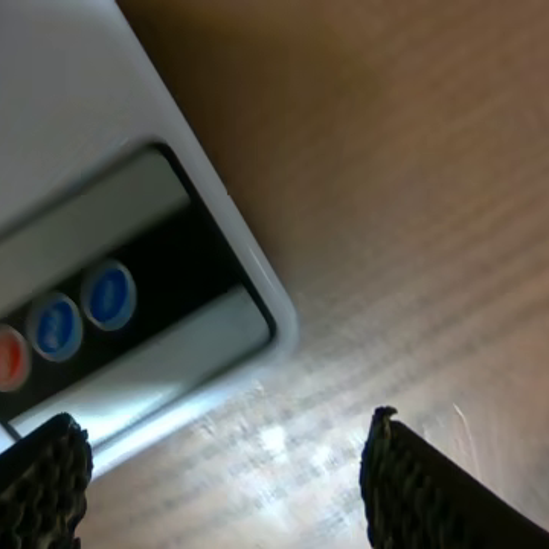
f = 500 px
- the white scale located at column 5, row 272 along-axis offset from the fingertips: 1.0 inches
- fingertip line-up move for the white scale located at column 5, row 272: left: 1.9 inches; up: 1.0 inches
